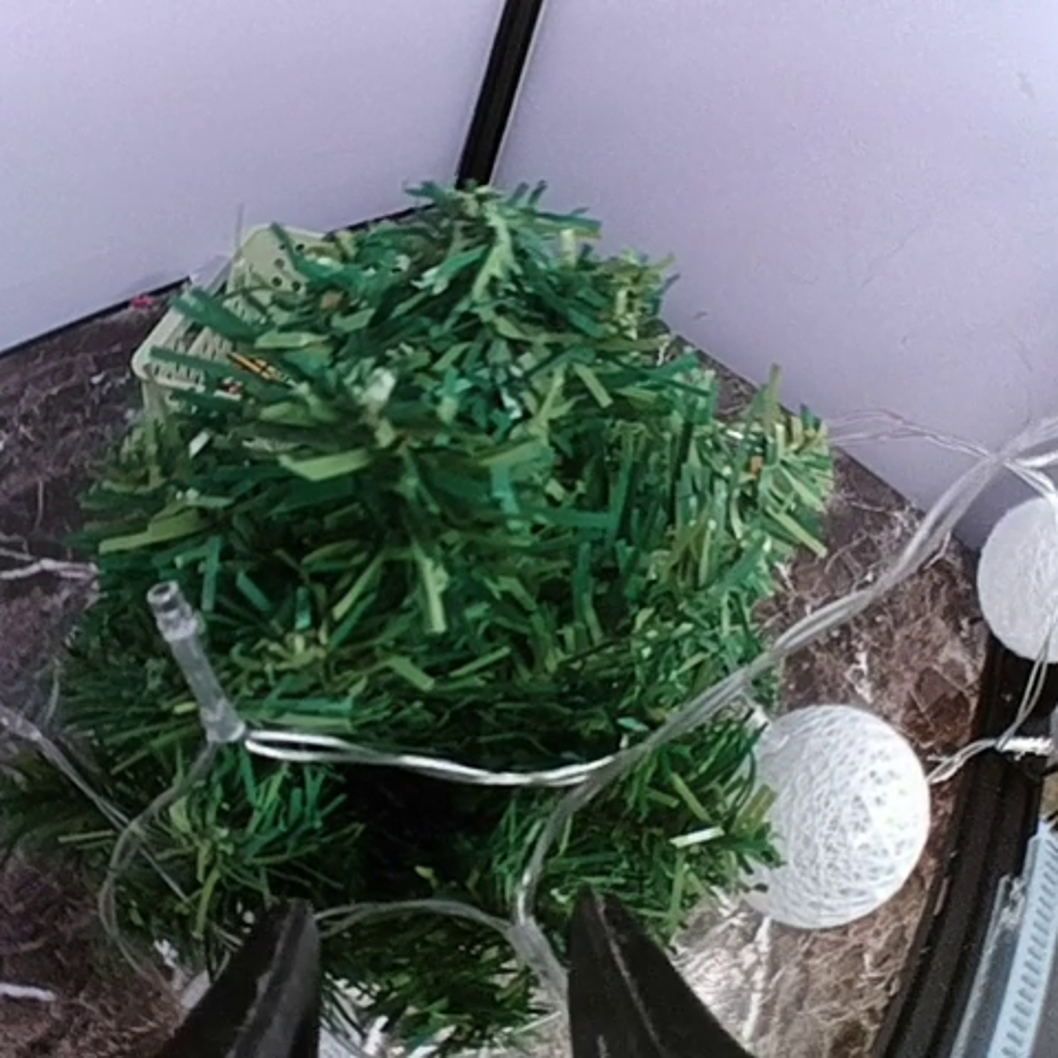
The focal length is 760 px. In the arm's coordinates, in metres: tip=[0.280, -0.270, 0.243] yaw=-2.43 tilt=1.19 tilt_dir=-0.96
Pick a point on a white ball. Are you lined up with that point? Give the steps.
White ball: pixel (849, 816)
Where the gripper would land, going straight down: (379, 992)
Offset right in the image ~ 0.086 m
Offset up in the image ~ 0.022 m
Image right, in the arm's axes = (cos(yaw), sin(yaw)) = (cos(-2.43), sin(-2.43)) = (-0.757, -0.653)
Image up, in the arm's axes = (-sin(yaw), cos(yaw)) = (0.653, -0.757)
Move = offset right * image right + offset up * image up = 0.086 * (-0.757, -0.653) + 0.022 * (0.653, -0.757) = (-0.051, -0.073) m
Target = tip + move = (0.280, -0.270) + (-0.051, -0.073) = (0.229, -0.343) m
Length of the move = sqrt((-0.051)**2 + (-0.073)**2) = 0.089 m
Lined up (within 0.02 m)? 0.089 >= 0.02, so no
